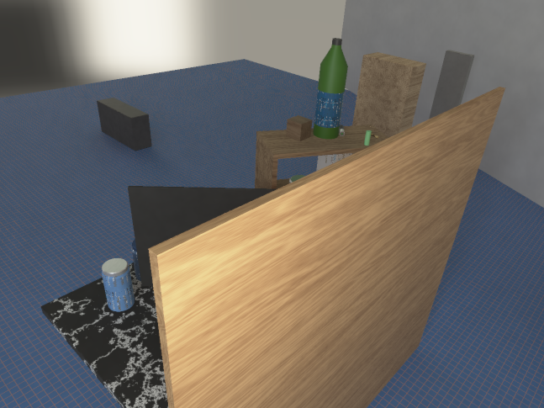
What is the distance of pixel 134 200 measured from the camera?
3.585 ft

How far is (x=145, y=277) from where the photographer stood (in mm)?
1220

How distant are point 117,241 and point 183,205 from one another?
1819 mm

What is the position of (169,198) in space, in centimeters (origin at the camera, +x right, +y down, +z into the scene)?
(-25.7, -1.5, 109.4)

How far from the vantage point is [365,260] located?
113.2 centimetres

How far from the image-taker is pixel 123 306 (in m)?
1.269

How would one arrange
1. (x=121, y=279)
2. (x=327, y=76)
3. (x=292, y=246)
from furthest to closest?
(x=327, y=76)
(x=121, y=279)
(x=292, y=246)

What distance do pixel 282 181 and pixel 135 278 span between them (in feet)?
1.990

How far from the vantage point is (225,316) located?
0.754 m

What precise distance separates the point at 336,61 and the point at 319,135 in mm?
245

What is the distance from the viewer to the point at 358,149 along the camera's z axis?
1.407 metres

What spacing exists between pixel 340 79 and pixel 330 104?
0.084m

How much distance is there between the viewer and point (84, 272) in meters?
2.489

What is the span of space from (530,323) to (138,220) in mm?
2198

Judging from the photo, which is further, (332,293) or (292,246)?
(332,293)

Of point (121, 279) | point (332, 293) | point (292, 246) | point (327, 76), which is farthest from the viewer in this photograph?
point (327, 76)

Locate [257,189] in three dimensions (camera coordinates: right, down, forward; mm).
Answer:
(-36, -36, 1096)

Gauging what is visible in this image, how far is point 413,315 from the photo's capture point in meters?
1.771

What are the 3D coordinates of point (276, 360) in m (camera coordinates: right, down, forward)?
(0.010, 0.356, 0.972)

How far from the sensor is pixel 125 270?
1228mm

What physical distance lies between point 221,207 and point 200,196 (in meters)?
0.061

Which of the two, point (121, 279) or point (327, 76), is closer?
point (121, 279)
